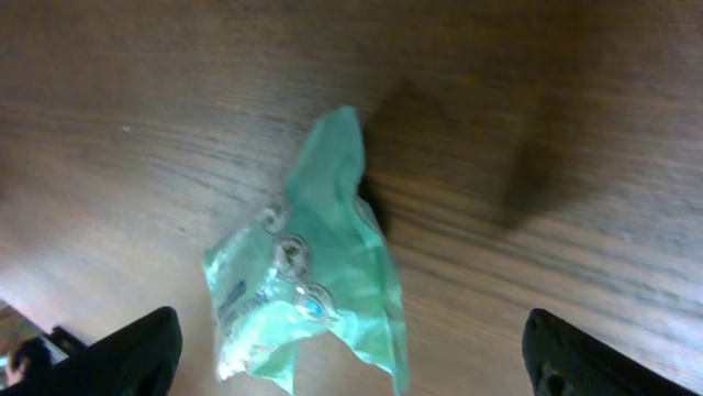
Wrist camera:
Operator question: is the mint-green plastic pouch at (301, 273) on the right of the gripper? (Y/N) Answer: N.
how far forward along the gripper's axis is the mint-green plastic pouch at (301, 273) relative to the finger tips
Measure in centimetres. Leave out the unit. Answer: 1.0
